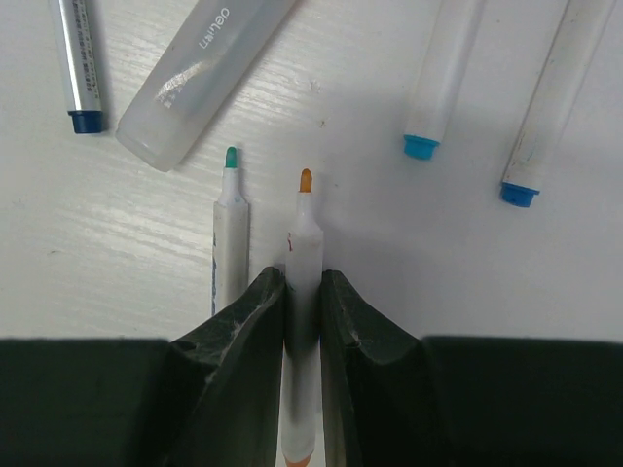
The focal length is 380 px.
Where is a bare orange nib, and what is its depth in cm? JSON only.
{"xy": [306, 177], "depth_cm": 13.5}
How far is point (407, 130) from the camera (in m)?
0.134
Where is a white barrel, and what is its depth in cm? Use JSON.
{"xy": [585, 19], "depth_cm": 12.1}
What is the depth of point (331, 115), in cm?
13.6
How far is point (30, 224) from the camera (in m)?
0.146
